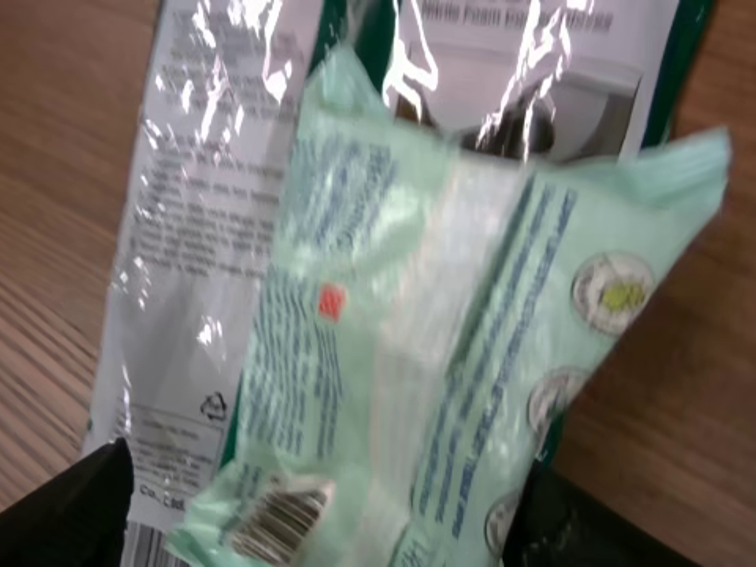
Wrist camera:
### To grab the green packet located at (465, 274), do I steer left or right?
My answer: right.

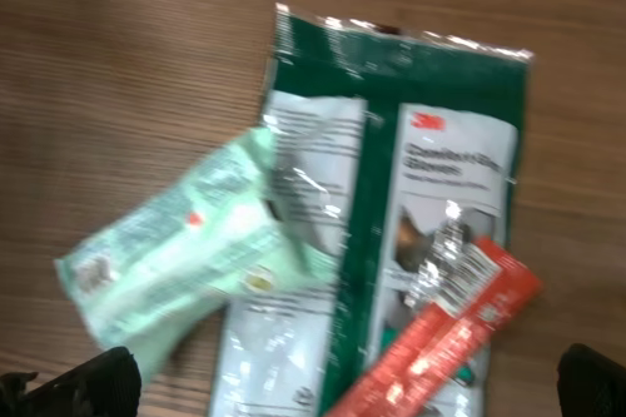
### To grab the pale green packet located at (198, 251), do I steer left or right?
My answer: left.

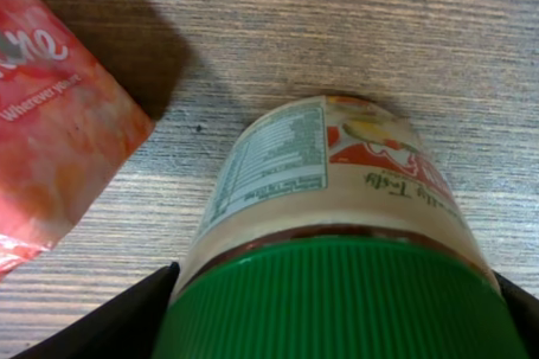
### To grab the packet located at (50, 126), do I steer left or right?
My answer: left.

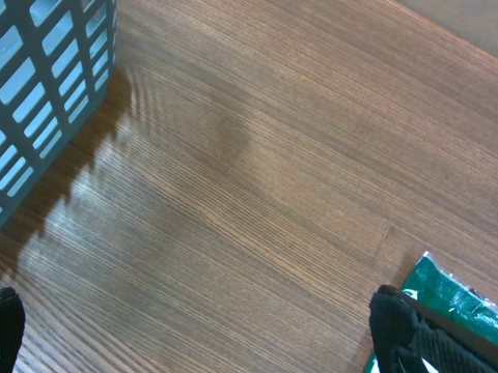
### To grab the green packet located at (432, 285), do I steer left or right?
My answer: right.

